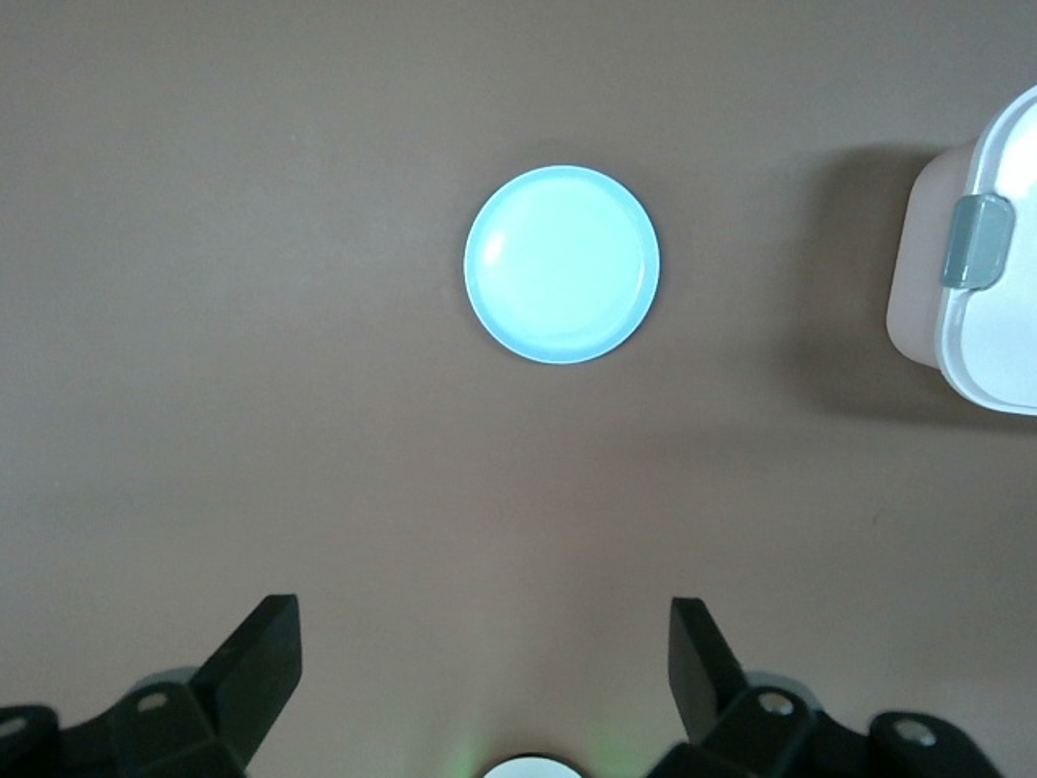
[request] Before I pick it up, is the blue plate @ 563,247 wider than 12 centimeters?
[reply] Yep.
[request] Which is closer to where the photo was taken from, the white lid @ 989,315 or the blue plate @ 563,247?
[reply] The white lid.
